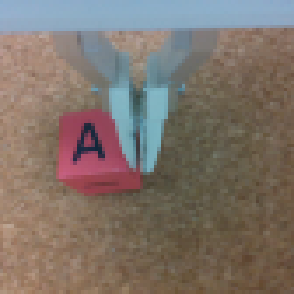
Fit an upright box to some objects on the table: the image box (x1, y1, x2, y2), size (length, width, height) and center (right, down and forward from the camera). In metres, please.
- red cube: [56, 108, 144, 196], [0.047, 0.038, 0.051], [-0.029, 0.004, 0.192] m

